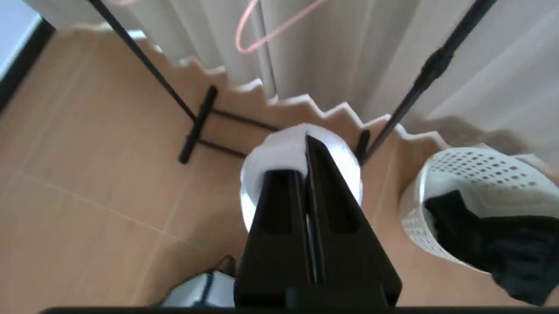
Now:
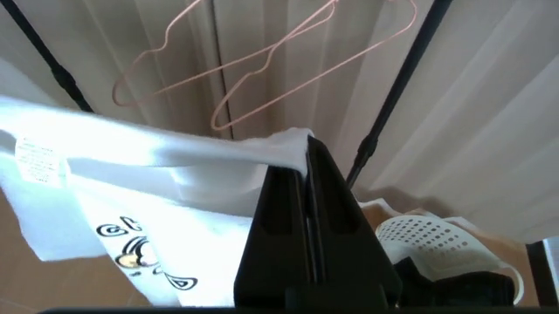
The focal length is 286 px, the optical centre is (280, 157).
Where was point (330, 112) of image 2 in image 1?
[391, 18]
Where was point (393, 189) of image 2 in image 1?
[456, 119]
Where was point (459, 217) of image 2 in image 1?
[531, 155]
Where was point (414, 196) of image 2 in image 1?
[481, 129]
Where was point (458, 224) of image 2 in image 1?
[528, 162]
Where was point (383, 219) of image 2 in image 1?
[436, 150]
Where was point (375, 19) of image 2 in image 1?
out of view
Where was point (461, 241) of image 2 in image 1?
[528, 180]
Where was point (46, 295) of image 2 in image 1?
[108, 194]
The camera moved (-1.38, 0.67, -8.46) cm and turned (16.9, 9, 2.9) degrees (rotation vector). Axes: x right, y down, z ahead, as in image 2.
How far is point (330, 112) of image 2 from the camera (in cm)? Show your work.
Same point in image 1: (391, 18)
Lens distortion: small
Corrected for the turn = (391, 18) rotated by (-16.9, -9, -2.9) degrees = (330, 112)
Shift in x = 330 - 330 = 0 px, too small to triangulate
Depth by eye ≈ 94.5 cm
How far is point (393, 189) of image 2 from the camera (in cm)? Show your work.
Same point in image 1: (456, 119)
Lens distortion: small
Corrected for the turn = (456, 119) rotated by (-16.9, -9, -2.9) degrees = (399, 197)
Shift in y = 197 - 189 = 8 px, too small to triangulate
Depth by eye ≈ 122.6 cm
